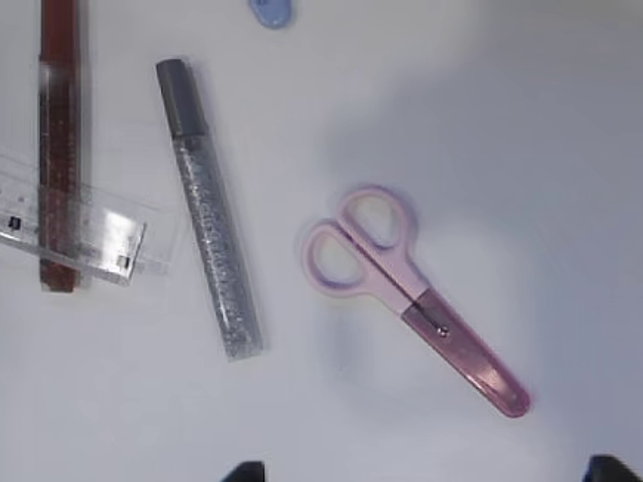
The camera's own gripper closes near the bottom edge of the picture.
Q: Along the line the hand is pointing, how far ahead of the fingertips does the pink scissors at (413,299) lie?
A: 7.6 in.
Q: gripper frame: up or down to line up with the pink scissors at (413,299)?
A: Down.
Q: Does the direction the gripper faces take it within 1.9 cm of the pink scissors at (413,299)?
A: No.
